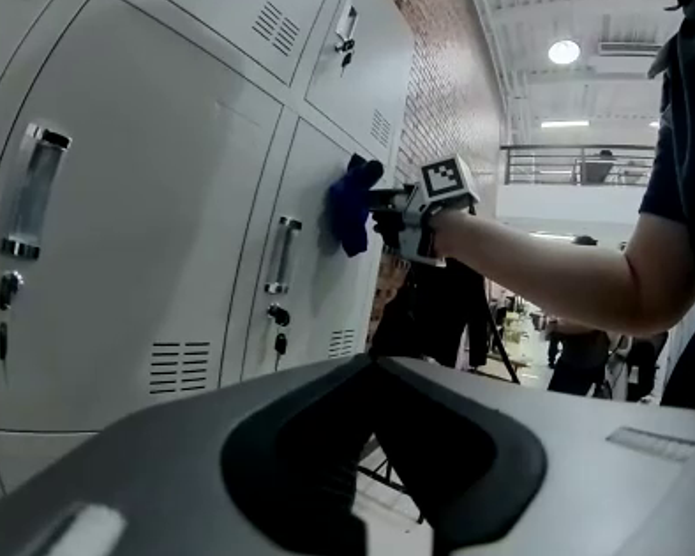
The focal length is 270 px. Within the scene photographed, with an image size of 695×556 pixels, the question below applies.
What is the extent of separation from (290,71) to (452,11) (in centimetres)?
335.5

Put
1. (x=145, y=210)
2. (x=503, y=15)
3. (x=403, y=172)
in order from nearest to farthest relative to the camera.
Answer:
(x=145, y=210)
(x=403, y=172)
(x=503, y=15)

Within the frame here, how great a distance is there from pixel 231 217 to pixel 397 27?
25.27 inches

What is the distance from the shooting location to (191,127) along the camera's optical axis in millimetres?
235

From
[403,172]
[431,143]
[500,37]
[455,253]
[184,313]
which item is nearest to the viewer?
[184,313]

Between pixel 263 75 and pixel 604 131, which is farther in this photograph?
pixel 604 131

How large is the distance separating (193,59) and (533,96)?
19.430 feet

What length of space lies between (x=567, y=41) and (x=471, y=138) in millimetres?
2913

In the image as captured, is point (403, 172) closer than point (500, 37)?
Yes

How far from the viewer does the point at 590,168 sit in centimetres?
333.7

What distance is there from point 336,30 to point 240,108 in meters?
0.263

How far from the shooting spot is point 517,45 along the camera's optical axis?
288.0 centimetres

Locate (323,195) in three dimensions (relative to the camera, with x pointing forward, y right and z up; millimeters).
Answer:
(408, -39, 131)

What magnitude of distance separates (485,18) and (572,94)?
2201mm

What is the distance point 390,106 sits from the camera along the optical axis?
52.2 centimetres

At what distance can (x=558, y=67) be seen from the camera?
288.5 cm

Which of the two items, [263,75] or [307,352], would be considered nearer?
[263,75]

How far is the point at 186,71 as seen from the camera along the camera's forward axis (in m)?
0.209

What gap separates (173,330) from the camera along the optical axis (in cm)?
26.8

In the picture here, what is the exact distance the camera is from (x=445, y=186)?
0.339 metres

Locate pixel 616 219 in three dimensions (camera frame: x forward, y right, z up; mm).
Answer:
(3008, 4323, 755)

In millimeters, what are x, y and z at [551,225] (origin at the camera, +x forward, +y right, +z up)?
(3780, 3515, 805)

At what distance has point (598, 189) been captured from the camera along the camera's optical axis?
3.160 metres
